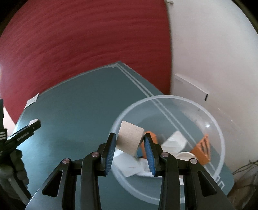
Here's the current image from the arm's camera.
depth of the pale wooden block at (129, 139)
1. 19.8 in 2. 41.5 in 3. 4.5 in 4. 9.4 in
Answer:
3. 4.5 in
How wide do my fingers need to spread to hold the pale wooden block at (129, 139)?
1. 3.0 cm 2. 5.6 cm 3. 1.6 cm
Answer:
1. 3.0 cm
